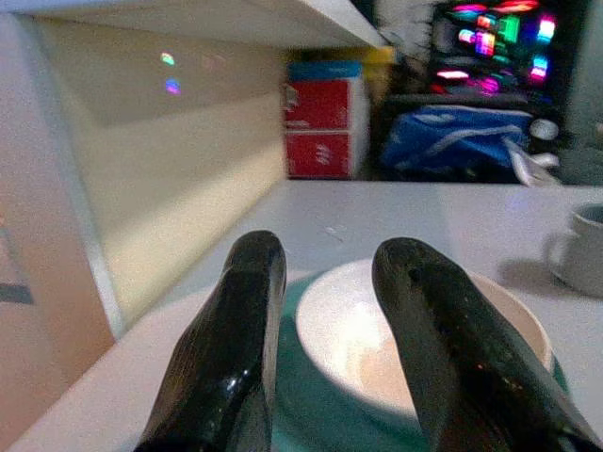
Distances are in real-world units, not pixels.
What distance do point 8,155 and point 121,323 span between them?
18.4cm

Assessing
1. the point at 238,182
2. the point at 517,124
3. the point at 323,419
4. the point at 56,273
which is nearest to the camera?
the point at 323,419

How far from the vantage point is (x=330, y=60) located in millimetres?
856

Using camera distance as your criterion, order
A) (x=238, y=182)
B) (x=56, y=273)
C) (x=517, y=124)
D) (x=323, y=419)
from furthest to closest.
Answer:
1. (x=517, y=124)
2. (x=238, y=182)
3. (x=56, y=273)
4. (x=323, y=419)

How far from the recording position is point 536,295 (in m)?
0.375

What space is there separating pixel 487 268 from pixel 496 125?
0.503 metres

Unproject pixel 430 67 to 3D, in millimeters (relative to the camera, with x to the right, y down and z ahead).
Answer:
(368, -444, 1083)

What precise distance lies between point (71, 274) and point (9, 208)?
74mm

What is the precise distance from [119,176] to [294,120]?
1.705ft

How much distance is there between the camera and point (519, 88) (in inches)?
40.19

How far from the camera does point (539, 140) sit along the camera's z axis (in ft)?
2.860

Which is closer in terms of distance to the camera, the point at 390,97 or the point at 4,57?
the point at 4,57

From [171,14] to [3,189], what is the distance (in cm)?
19.5

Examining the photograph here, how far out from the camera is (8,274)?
1.177 feet

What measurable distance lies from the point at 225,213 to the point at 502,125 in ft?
2.028

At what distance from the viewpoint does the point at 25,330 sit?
0.397 metres

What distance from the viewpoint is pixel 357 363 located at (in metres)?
0.279

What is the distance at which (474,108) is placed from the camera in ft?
2.767

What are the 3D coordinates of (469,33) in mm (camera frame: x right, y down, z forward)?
(455, -512, 1022)

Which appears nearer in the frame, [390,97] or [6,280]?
[6,280]

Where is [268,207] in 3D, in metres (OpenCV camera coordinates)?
(-0.061, -0.027, 0.690)

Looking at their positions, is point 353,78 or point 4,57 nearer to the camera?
point 4,57

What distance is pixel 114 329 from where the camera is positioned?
37.4 cm
